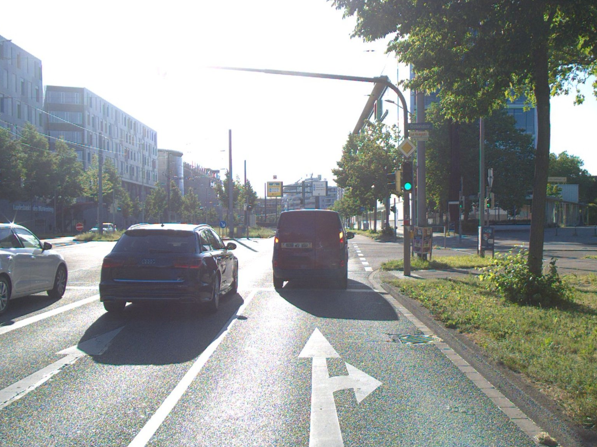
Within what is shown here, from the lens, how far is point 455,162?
2466 inches

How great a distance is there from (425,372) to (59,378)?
3.68m

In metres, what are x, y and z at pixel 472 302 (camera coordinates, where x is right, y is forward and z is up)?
(2.88, 10.21, -1.25)

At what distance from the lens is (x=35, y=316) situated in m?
10.1

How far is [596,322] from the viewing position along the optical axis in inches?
328

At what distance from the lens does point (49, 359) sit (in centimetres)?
706

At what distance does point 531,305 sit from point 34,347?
732cm

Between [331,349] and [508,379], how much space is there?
8.01 feet

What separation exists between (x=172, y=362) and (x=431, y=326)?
409 centimetres

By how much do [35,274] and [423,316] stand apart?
6785 millimetres

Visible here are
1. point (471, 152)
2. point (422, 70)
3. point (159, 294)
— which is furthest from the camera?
point (471, 152)

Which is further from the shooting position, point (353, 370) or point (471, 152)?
point (471, 152)

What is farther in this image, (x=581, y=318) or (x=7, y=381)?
(x=581, y=318)

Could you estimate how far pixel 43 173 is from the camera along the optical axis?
253ft

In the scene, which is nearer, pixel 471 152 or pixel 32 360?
pixel 32 360

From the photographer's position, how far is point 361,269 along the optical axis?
20.5 m

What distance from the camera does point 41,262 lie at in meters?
11.5

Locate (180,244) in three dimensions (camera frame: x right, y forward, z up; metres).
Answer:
(-1.74, 9.35, -0.30)

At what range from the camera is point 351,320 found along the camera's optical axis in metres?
9.79

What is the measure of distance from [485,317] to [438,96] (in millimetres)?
4652

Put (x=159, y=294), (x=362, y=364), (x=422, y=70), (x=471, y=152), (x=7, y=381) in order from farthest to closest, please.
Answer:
(x=471, y=152), (x=422, y=70), (x=159, y=294), (x=362, y=364), (x=7, y=381)

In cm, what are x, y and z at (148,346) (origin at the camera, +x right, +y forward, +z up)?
(-185, 781, -145)

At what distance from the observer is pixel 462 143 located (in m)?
66.2
